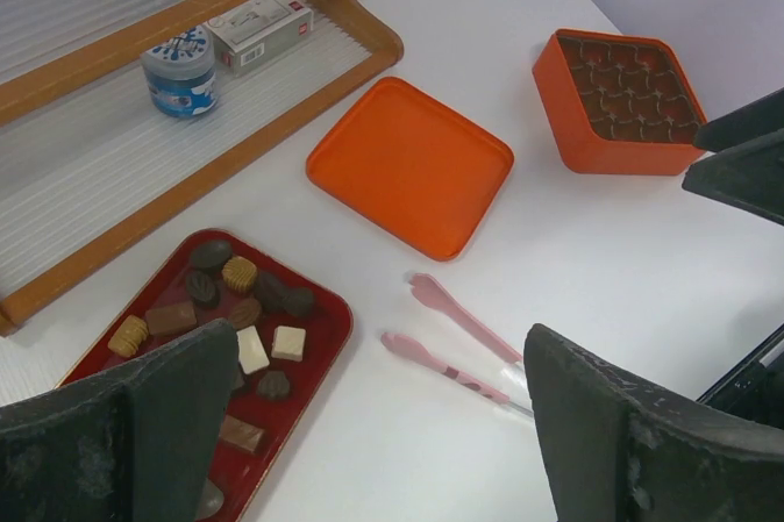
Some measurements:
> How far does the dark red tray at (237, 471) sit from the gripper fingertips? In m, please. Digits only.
0.295
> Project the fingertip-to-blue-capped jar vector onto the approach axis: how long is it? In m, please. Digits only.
0.337
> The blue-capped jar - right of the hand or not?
no
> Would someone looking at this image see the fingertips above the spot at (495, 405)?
yes
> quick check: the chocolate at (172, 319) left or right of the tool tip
left
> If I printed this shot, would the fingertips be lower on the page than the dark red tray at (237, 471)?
no
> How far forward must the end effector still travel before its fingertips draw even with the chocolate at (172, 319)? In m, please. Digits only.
0.144
